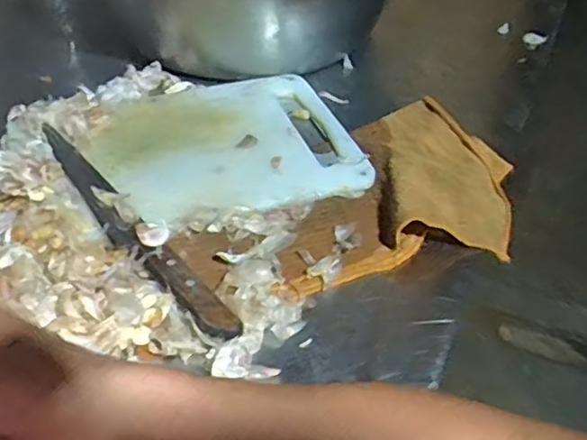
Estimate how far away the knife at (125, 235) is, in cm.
55.8
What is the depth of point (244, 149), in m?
0.662
